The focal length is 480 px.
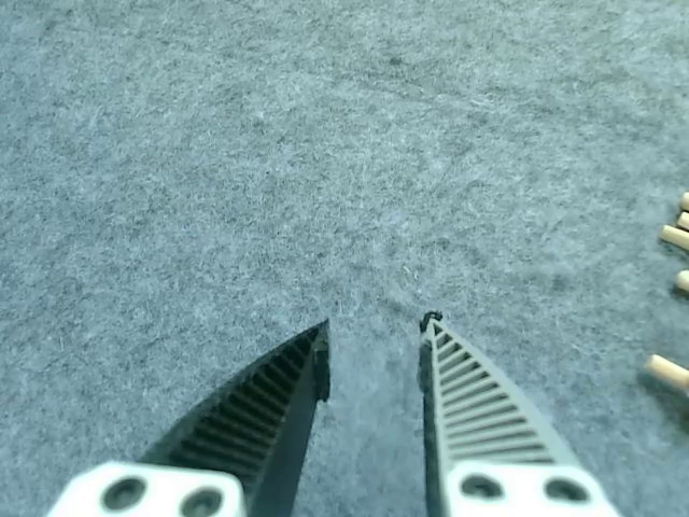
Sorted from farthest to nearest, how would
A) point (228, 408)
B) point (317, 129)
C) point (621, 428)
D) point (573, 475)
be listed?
point (317, 129), point (621, 428), point (228, 408), point (573, 475)

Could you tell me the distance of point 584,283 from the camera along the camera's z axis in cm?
15.3

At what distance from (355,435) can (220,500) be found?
8.9cm

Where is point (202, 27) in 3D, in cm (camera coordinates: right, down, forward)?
(-6.8, -11.1, 23.7)

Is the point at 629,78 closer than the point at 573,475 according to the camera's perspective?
No

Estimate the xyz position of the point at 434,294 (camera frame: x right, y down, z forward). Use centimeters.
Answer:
(3.1, 1.3, 16.4)

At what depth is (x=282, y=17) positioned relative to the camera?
0.226m

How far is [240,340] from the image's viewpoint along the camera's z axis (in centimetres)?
17.6

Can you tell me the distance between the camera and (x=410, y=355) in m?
0.159

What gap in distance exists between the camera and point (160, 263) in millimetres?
196

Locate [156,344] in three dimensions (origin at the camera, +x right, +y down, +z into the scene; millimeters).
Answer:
(-70, 33, 184)

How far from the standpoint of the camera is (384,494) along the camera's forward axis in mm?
147

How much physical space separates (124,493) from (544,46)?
19.5cm

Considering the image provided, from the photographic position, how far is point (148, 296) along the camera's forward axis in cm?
19.2

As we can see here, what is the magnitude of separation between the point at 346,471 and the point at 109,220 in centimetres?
14.3

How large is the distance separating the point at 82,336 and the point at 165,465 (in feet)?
0.434

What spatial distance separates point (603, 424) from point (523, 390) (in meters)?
0.023

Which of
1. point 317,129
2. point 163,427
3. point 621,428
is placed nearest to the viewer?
point 621,428

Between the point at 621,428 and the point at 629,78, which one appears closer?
the point at 621,428

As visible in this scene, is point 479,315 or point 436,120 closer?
point 479,315

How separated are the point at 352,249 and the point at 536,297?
0.211 feet

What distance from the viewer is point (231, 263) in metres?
0.188

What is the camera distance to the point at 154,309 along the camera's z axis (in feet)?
0.620
